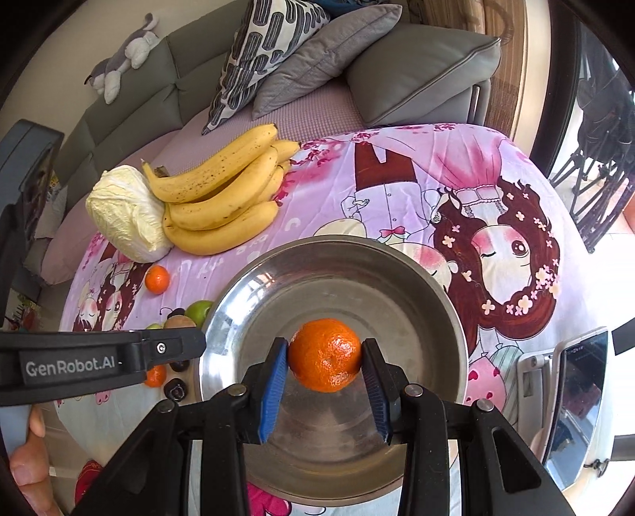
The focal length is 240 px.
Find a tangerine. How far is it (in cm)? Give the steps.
Pixel: (325, 350)
Opposite edges: (324, 318), (324, 392)
Apparent size = 392 - 318 = 74 px
Real size ≈ 3.7 cm
Depth = focal length · real size / apparent size = 240 · 3.7 / 74 = 12.0 cm
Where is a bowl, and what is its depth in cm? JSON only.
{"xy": [325, 454], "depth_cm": 17.3}
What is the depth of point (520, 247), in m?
0.197
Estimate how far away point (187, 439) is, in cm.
6.1
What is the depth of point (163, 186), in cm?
24.6
